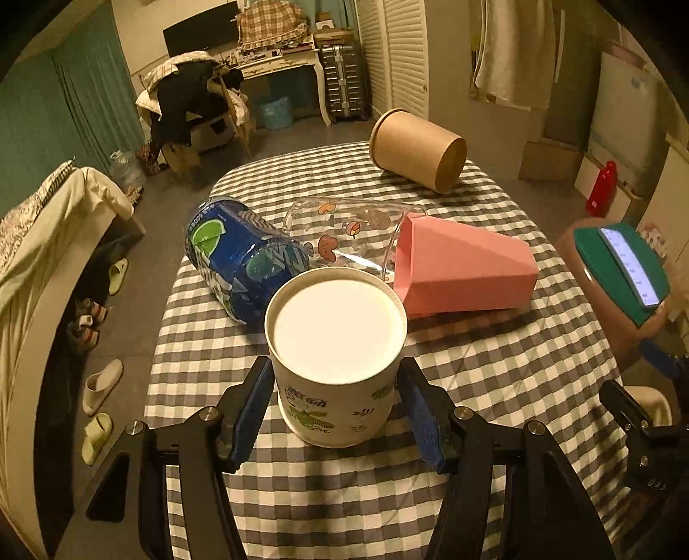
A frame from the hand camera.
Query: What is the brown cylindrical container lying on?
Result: It is lying on the table with the checked cloth.
Query: Looking at this photo, is the blue can located at (x=241, y=262) or the surface at (x=321, y=362) farther from where the picture was taken?
Result: The blue can located at (x=241, y=262).
Query: camera to the surface at (x=435, y=359) distance pls
Result: ~165mm.
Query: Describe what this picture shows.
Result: A two-jawed gripper is around a white cup on a table with a checked cloth, with a few other containers nearby and a lived-in room behind.
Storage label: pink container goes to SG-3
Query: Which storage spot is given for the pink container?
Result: SG-3
Query: Could you estimate how far the white paper cup located at (x=336, y=357) is from the camera?
Result: ~89mm.
Query: From this vantage point, how far off is the checked tablecloth located at (x=495, y=379)?
Result: ~147mm.
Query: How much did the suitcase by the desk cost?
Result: The photo can't tell us what the suitcase cost.
